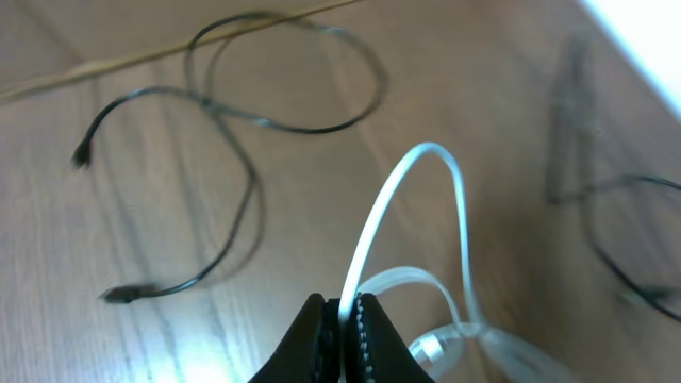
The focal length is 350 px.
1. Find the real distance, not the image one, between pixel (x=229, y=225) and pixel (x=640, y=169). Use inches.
17.2 in
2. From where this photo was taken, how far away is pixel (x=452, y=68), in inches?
16.1 in
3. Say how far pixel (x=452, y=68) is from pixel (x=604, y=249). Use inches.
9.9 in
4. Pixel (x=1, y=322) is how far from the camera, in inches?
11.8 in
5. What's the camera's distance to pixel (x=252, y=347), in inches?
11.8 in
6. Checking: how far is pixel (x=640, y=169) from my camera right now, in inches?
14.6 in
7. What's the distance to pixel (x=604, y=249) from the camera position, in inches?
13.4 in
